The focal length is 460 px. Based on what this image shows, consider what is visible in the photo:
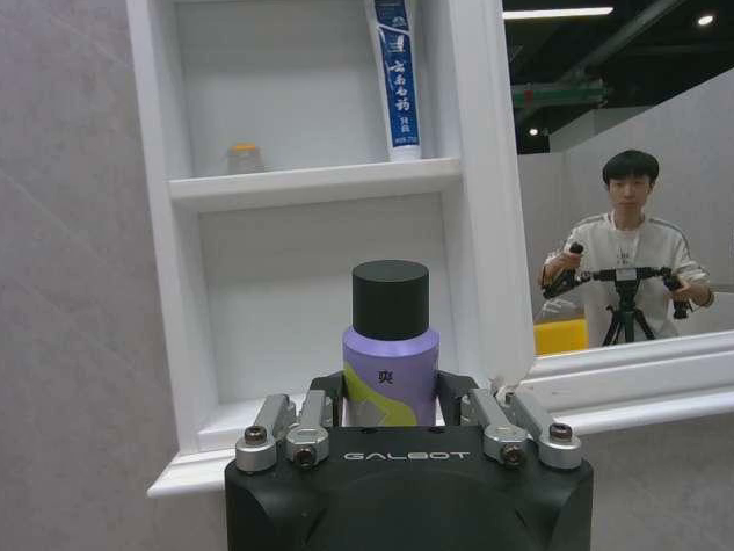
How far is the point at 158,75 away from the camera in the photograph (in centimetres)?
39.2

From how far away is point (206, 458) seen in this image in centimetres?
37.8

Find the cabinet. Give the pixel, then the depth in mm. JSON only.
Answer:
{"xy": [314, 183], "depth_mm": 403}

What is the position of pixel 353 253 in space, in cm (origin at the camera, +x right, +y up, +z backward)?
(-1.5, 2.4, -48.9)

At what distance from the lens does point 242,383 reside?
47.3 cm

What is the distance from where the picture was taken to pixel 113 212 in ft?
1.532

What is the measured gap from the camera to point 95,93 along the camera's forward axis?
466mm

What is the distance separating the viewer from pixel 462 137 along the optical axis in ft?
1.284

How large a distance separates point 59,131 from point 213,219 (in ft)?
0.585

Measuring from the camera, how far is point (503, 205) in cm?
39.0

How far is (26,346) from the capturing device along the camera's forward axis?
1.508 ft

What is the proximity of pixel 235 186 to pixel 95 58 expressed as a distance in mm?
230

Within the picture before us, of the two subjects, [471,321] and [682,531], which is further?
[682,531]

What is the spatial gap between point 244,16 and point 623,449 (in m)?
0.624

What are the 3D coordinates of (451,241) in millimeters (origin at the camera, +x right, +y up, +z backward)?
(87, 34, -468)

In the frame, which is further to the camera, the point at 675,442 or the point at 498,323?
the point at 675,442

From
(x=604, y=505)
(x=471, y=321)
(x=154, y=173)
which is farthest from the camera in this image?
(x=604, y=505)

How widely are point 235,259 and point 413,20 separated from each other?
29.6 centimetres
